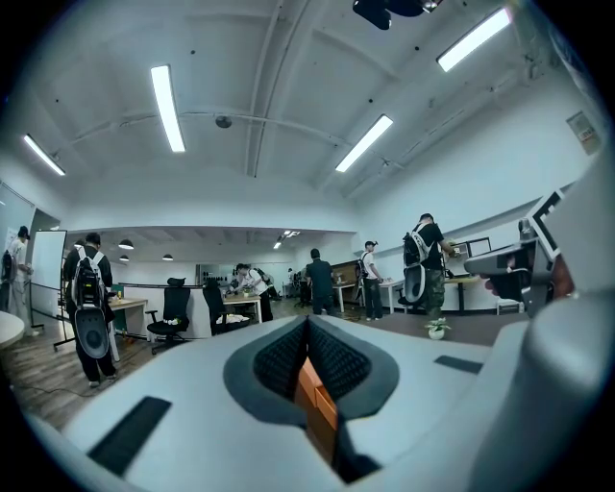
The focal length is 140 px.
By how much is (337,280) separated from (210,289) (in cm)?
421.6

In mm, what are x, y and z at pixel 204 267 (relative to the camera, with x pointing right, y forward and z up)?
(-3938, 4887, -847)

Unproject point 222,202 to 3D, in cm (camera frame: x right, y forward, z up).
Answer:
(-173.7, 269.3, 90.2)

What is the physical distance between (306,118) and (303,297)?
5.388m

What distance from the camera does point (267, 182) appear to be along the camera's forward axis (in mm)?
3173

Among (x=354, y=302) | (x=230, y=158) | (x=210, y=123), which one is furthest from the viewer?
(x=354, y=302)

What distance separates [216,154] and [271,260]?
401.0cm

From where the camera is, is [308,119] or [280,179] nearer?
[308,119]

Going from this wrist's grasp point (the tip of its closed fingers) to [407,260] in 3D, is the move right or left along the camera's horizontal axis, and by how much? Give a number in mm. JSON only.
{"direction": "right", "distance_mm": 1352}

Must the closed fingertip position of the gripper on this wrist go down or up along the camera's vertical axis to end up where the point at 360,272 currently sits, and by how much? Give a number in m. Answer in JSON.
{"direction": "down", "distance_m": 0.534}

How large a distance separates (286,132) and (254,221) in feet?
5.979

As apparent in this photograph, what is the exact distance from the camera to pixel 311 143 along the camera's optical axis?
8.062ft

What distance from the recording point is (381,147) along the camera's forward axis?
2371 mm

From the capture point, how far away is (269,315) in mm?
3260

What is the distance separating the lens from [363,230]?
12.557 ft

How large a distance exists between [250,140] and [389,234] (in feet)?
11.484

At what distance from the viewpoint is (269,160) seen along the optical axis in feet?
9.176

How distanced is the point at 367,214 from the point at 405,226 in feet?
3.755

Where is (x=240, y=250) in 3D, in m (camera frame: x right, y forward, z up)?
(-2.483, 5.200, -0.175)

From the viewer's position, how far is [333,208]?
3.752 meters

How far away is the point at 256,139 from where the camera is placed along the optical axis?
2.175 metres

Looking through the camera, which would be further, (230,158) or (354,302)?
(354,302)

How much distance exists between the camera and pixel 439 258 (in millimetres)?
1480

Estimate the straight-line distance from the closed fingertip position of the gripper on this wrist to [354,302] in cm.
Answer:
502.4

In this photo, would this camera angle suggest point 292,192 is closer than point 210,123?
No

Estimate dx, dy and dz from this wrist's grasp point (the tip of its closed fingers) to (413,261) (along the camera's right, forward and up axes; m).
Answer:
(1.390, 1.525, -0.158)

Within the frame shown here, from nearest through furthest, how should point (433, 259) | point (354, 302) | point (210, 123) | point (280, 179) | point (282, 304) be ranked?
point (433, 259) < point (210, 123) < point (280, 179) < point (354, 302) < point (282, 304)
